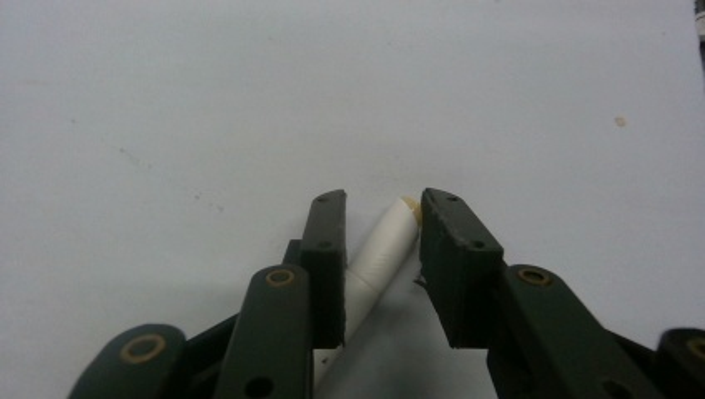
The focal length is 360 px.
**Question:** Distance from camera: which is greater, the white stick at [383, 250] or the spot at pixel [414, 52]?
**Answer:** The spot at pixel [414, 52].

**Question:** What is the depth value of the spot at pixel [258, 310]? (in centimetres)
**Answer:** About 6.0cm.

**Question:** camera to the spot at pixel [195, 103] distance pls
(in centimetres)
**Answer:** About 12.8cm.

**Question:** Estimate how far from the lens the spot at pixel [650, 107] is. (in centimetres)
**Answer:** About 12.8cm.

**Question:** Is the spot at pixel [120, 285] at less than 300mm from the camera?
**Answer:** Yes.

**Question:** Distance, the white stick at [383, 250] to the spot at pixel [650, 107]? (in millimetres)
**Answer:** About 110mm.

